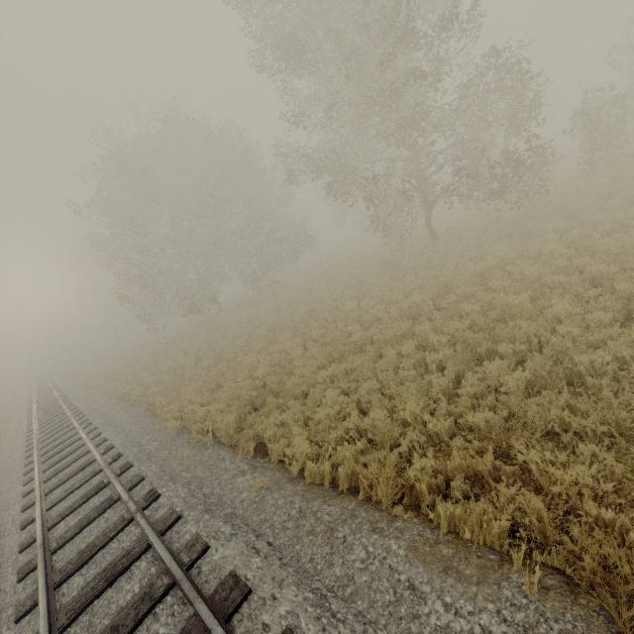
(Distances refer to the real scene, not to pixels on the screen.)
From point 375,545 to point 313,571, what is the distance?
849 millimetres

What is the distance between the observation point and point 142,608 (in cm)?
427

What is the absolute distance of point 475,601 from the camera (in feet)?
9.96

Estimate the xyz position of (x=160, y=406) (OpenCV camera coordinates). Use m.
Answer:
(-6.13, 3.52, 12.45)

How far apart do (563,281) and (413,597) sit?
8.21m

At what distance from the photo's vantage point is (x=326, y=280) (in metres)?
22.8

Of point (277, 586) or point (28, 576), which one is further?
point (28, 576)

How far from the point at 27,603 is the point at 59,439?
35.1 feet

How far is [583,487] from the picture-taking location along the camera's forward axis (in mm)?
3781

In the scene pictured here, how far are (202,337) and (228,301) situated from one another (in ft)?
53.0

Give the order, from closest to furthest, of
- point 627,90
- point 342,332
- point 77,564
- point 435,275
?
point 77,564
point 342,332
point 435,275
point 627,90

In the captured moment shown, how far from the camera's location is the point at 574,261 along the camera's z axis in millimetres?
8656

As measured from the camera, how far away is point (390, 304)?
41.4ft

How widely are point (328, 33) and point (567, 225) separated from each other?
41.7 ft

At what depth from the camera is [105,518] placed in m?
6.73

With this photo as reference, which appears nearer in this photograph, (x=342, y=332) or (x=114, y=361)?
(x=342, y=332)

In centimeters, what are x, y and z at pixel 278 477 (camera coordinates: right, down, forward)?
(-71, 299, 589)

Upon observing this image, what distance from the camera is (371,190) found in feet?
52.4

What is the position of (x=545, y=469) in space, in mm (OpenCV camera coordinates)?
(2929, 1951, 4066)

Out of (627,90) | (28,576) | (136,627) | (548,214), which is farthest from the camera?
(627,90)

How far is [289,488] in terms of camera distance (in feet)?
17.9

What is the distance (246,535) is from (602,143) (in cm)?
2429

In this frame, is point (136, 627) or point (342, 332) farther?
point (342, 332)
